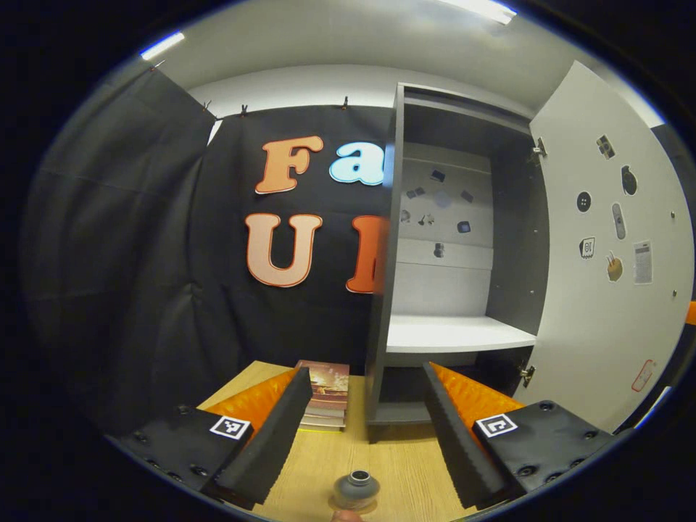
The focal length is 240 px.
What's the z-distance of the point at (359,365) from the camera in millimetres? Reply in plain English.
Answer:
The depth of the point at (359,365) is 842 millimeters.
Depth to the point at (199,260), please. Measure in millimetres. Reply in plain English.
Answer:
The depth of the point at (199,260) is 873 millimeters.
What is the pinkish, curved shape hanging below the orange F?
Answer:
It is a large decorative letter U.
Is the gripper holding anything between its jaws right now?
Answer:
No, the jaws are open and don't appear to be holding anything.
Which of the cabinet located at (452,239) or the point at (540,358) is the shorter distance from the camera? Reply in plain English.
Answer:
Between the cabinet located at (452,239) and the point at (540,358), the lens is nearest to the point at (540,358).
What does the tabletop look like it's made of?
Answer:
It appears to be made of light-coloured wood or a wood-look material.
